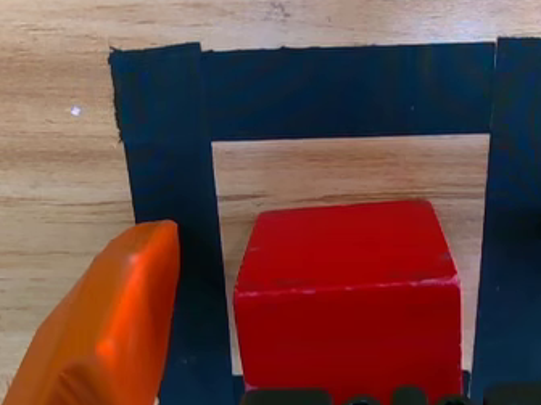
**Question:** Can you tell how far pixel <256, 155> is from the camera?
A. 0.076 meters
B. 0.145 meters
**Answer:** B. 0.145 meters

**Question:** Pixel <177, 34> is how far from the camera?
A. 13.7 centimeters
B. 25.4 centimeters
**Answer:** A. 13.7 centimeters

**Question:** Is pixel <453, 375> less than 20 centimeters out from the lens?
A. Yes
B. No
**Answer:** A. Yes

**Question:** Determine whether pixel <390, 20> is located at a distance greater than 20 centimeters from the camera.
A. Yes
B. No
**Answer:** B. No

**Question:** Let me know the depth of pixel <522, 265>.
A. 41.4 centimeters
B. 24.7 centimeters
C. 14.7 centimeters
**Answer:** C. 14.7 centimeters

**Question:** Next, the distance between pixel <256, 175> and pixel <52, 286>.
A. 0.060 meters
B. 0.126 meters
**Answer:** A. 0.060 meters

